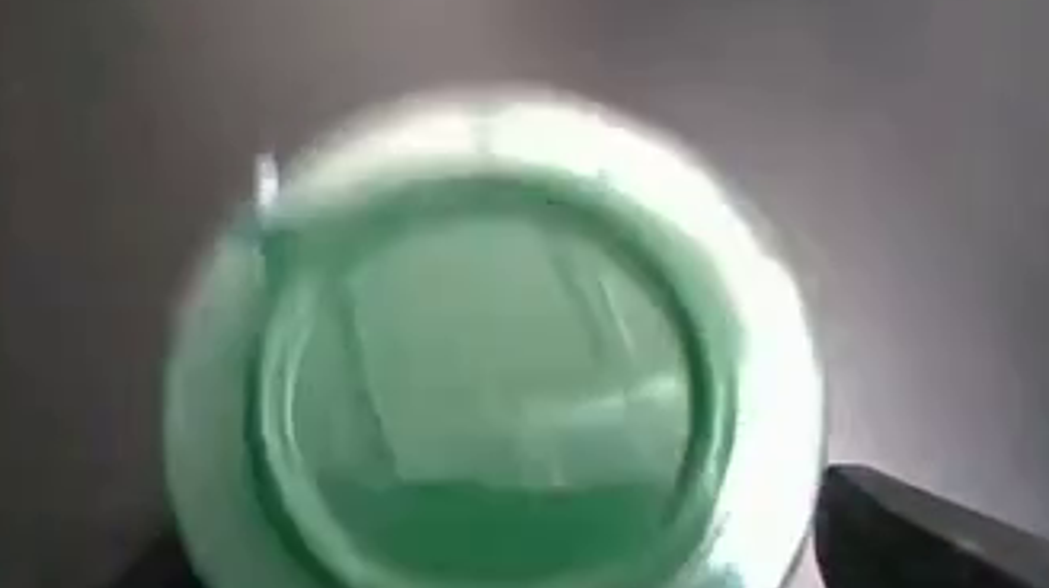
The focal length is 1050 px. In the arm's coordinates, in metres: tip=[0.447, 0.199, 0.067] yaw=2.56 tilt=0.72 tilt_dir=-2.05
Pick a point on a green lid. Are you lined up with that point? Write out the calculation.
Green lid: pixel (494, 420)
Where the gripper would land if lowered straight down: (530, 505)
Gap right in the picture ≈ -0.003 m
Gap up in the picture ≈ -0.001 m
Picture right, in the arm's axes = (cos(yaw), sin(yaw)) = (cos(2.56), sin(2.56)) = (-0.836, 0.549)
Picture up, in the arm's axes = (-sin(yaw), cos(yaw)) = (-0.549, -0.836)
Move = gap right × picture right + gap up × picture up = -0.003 × (-0.836, 0.549) + (-0.001) × (-0.549, -0.836) = (0.003, -0.001) m
Target = tip + move = (0.447, 0.199) + (0.003, -0.001) = (0.450, 0.198) m
Length of the move = √(0.003² + (-0.001)²) = 0.003 m
Lined up (within 0.02 m)? 0.003 < 0.02, so yes
